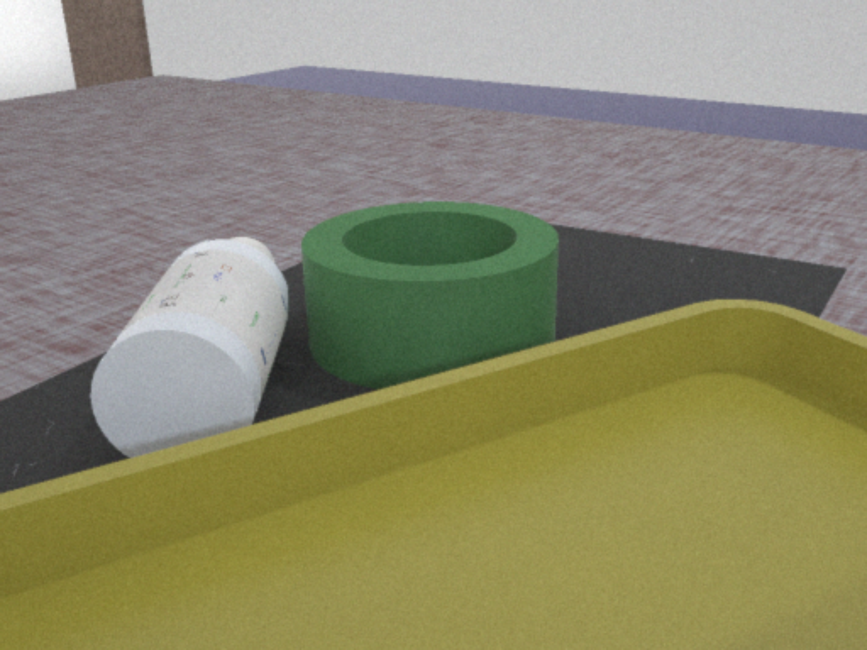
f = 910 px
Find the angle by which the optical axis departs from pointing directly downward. ~67 deg
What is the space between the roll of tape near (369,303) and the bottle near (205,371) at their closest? ~0.3 inches
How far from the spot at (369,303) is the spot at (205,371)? ~3.1 inches
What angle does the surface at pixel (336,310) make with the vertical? ~0 deg
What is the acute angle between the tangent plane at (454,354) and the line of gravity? ~0 deg
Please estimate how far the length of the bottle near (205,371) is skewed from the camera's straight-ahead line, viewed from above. ~0 deg
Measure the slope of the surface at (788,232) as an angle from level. ~0 deg
